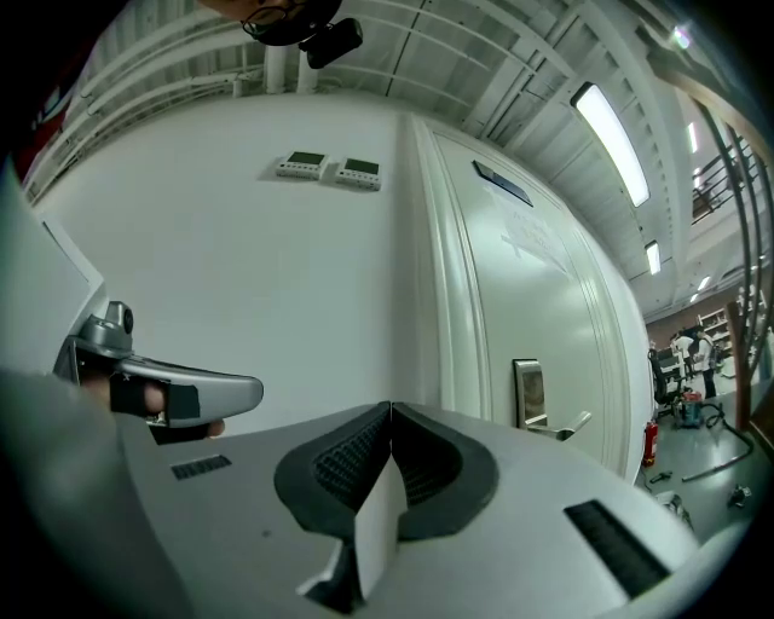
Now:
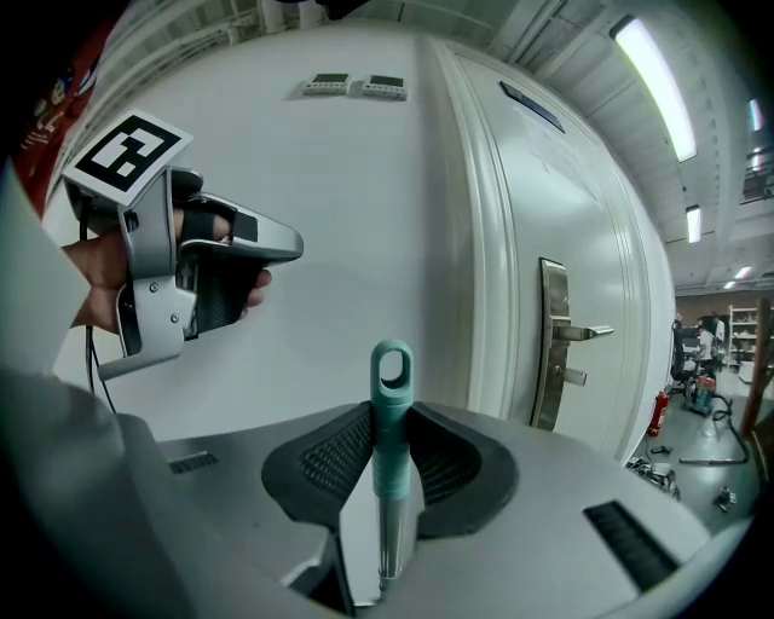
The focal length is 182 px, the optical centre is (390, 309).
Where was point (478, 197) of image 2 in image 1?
[447, 316]
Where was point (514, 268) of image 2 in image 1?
[486, 381]
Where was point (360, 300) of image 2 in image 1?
hidden
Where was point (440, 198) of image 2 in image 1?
[407, 315]
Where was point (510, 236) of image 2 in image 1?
[482, 345]
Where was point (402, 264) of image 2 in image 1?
[361, 399]
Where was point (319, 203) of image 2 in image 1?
[273, 324]
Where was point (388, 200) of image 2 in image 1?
[349, 321]
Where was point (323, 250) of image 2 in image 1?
[274, 383]
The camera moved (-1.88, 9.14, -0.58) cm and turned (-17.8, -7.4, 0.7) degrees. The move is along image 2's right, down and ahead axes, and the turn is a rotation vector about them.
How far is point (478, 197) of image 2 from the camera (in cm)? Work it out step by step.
Match in image 1: (447, 316)
Lens distortion: too large to triangulate
Estimated depth ≈ 20.8 cm
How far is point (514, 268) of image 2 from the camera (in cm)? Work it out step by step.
Match in image 1: (486, 381)
Lens distortion: too large to triangulate
Estimated depth ≈ 24.8 cm
